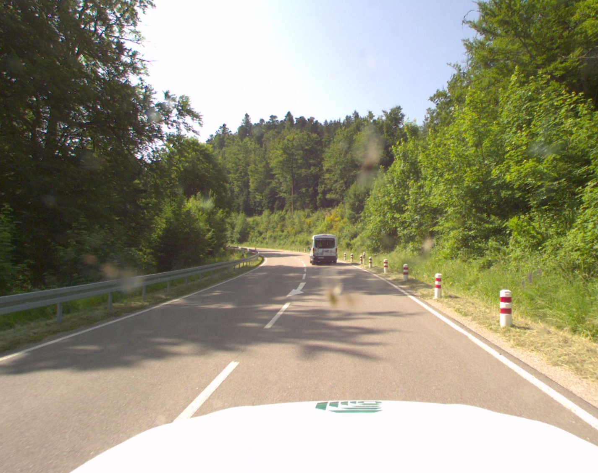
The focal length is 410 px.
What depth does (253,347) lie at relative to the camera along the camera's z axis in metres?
6.49

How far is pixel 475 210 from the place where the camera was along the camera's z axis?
1795 cm

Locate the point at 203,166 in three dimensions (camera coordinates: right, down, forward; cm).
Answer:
(-1545, -1146, 7033)

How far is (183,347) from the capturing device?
6615mm

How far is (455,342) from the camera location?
20.6ft

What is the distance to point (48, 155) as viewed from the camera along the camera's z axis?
25599mm

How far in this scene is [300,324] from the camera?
27.2 feet

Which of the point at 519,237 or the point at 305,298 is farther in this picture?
the point at 519,237

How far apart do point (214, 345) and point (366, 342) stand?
96.3 inches

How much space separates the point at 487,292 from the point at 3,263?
14054mm

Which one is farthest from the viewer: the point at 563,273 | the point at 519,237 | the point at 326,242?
the point at 326,242

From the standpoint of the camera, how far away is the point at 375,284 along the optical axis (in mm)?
16482

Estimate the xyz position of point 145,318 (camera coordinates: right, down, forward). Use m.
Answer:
(-3.49, 1.89, 9.87)

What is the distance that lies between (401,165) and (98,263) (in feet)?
78.0

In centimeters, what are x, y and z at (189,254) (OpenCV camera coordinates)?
(-887, 147, 3506)

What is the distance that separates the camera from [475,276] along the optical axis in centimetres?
1372

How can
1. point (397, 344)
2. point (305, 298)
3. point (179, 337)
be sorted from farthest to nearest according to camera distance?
point (305, 298) → point (179, 337) → point (397, 344)

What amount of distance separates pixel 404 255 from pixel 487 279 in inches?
650

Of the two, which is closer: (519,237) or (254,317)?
(254,317)

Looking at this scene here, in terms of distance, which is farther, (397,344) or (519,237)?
(519,237)

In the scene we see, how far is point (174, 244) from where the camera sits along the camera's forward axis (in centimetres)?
3636

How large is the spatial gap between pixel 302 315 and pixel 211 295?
221 inches

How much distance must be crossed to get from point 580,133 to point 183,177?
57974 millimetres
